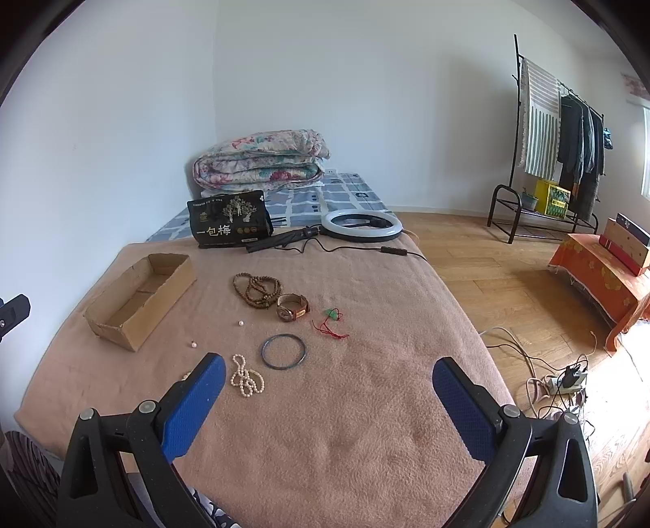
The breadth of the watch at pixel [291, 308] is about 0.06 m.
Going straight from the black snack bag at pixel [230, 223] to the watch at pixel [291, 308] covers 0.35 m.
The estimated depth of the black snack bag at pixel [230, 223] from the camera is 0.64 m.
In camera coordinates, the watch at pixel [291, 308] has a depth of 0.46 m.
